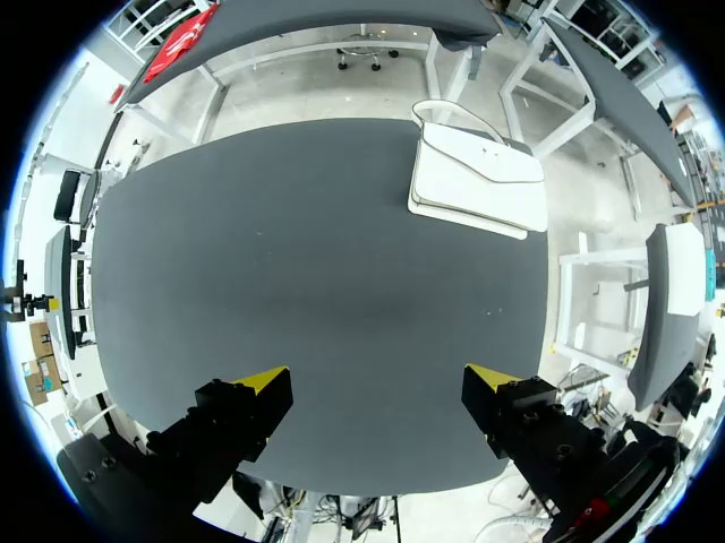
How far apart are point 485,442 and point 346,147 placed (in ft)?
1.84

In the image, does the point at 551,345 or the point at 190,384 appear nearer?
the point at 190,384

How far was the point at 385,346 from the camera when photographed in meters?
0.33

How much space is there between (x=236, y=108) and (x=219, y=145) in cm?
130.2

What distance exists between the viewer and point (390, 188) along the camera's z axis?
330 millimetres

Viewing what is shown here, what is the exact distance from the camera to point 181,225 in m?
0.33

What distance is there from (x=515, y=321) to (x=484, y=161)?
0.808 feet

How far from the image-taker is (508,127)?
3.541 ft

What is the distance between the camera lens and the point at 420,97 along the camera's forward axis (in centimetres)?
107.1

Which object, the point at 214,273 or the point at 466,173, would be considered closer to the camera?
the point at 466,173

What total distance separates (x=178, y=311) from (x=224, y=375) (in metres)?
0.15

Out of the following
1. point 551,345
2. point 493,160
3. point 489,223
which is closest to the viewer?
point 493,160

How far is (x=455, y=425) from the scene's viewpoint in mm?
330

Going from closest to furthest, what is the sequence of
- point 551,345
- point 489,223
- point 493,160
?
point 493,160
point 489,223
point 551,345

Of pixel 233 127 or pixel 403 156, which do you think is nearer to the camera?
pixel 403 156

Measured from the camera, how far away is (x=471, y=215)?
0.31 m

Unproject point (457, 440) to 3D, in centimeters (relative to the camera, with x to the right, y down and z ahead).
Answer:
(14.1, 27.8, 33.0)

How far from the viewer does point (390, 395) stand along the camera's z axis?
330mm

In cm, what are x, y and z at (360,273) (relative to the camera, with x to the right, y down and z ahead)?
(-2.0, -1.0, 33.0)

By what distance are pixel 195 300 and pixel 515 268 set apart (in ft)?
1.76

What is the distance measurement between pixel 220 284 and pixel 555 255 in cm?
145.7

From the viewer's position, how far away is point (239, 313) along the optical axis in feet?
1.08

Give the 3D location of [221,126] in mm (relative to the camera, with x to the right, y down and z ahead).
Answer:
(-996, -999, 1066)
